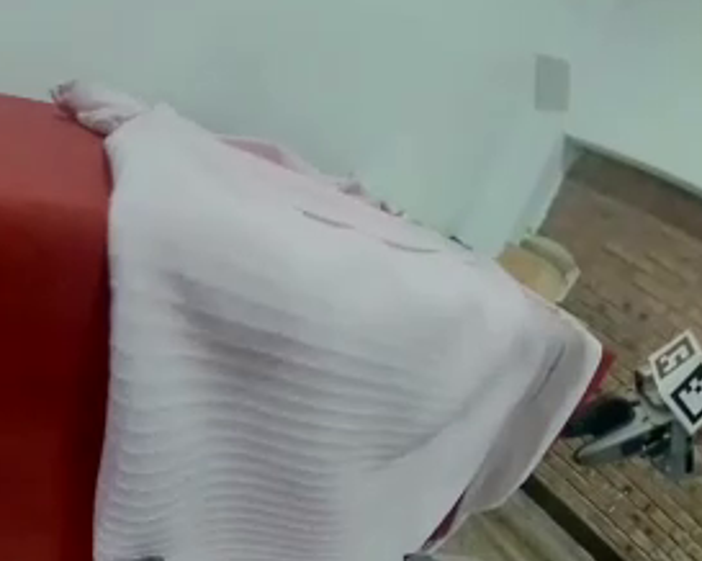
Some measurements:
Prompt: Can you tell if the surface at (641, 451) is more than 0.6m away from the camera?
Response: No

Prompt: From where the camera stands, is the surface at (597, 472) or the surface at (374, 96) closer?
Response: It's the surface at (374, 96).

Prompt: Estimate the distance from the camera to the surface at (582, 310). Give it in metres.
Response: 1.57m or so.

